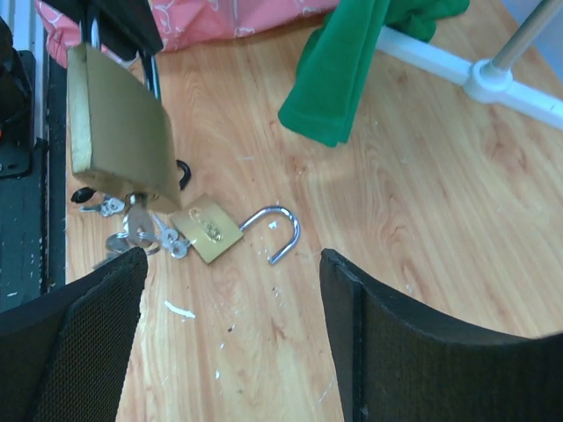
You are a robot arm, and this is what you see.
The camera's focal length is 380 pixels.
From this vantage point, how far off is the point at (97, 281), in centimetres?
Around 10.2 cm.
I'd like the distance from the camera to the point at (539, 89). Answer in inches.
It's 22.8 in away.
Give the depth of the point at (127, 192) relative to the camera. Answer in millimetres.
140 mm from the camera.
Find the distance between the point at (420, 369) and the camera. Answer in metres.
Around 0.064 m.
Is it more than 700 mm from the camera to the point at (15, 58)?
No
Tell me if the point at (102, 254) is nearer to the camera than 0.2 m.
No
